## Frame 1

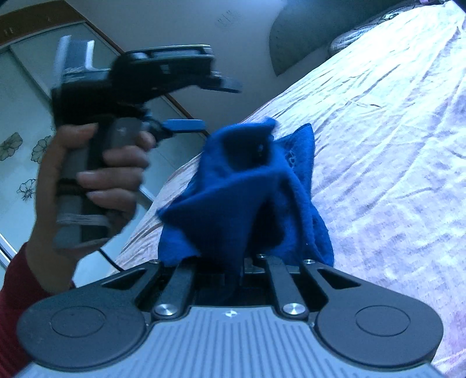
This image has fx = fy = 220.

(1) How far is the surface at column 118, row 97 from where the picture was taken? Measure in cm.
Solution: ~14.7 centimeters
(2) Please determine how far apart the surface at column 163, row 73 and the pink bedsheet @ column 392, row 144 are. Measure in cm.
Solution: ~19.5 centimeters
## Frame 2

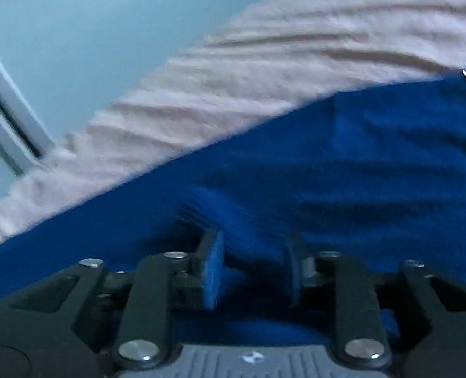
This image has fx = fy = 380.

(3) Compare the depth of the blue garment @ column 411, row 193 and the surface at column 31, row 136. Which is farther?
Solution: the surface at column 31, row 136
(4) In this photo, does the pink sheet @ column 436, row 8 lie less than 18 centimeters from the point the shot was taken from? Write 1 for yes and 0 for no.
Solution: 0
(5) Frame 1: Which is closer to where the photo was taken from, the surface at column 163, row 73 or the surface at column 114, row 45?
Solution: the surface at column 163, row 73
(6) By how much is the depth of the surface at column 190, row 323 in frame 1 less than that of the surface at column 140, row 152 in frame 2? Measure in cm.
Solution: 25.6 centimeters
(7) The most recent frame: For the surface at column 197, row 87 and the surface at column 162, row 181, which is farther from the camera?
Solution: the surface at column 197, row 87
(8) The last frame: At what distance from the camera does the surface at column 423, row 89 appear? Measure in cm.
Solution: ~21.7 centimeters
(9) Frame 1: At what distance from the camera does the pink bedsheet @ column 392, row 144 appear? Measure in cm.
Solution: ~13.7 centimeters
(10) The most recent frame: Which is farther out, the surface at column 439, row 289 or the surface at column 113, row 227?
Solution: the surface at column 113, row 227
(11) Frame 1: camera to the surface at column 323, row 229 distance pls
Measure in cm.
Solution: ~13.4 centimeters
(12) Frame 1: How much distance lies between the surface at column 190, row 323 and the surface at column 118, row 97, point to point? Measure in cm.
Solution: ~16.9 centimeters
